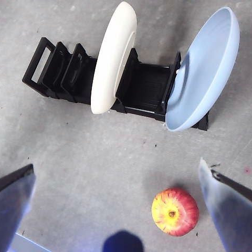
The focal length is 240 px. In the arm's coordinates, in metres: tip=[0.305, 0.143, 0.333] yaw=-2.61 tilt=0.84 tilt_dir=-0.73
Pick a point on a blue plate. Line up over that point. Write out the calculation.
Blue plate: at (205, 69)
Spot straight below the gripper: (177, 212)
Offset right in the picture: about 0.075 m
Offset up in the picture: about 0.217 m
Picture right, in the arm's axes = (cos(yaw), sin(yaw)) = (cos(-2.61), sin(-2.61)) = (-0.862, -0.507)
Picture up, in the arm's axes = (-sin(yaw), cos(yaw)) = (0.507, -0.862)
Move = offset right * picture right + offset up * picture up = 0.075 * (-0.862, -0.507) + 0.217 * (0.507, -0.862) = (0.045, -0.225) m
Target = tip + move = (0.305, 0.143) + (0.045, -0.225) = (0.350, -0.082) m
Length of the move = sqrt(0.045^2 + (-0.225)^2) = 0.229 m
Already lined up (within 0.02 m)? 0.229 >= 0.02, so no
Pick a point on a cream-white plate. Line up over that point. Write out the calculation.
Cream-white plate: at (113, 58)
Spot straight below the gripper: (177, 212)
Offset right in the picture: about -0.054 m
Offset up in the picture: about 0.196 m
Picture right, in the arm's axes = (cos(yaw), sin(yaw)) = (cos(-2.61), sin(-2.61)) = (-0.862, -0.507)
Picture up, in the arm's axes = (-sin(yaw), cos(yaw)) = (0.507, -0.862)
Move = offset right * picture right + offset up * picture up = -0.054 * (-0.862, -0.507) + 0.196 * (0.507, -0.862) = (0.146, -0.142) m
Target = tip + move = (0.305, 0.143) + (0.146, -0.142) = (0.451, 0.001) m
Length of the move = sqrt(0.146^2 + (-0.142)^2) = 0.204 m
Already lined up (within 0.02 m)? 0.204 >= 0.02, so no
